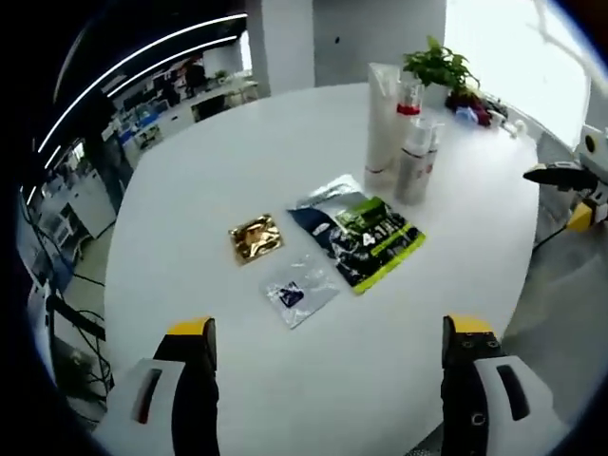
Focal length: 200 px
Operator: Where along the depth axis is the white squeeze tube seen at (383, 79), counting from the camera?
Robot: Approximately 0.172 metres
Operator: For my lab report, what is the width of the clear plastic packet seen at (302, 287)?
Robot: Approximately 0.065 metres
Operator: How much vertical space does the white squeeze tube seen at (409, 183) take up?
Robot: Approximately 0.119 metres
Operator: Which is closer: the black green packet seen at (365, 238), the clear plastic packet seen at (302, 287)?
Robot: The clear plastic packet
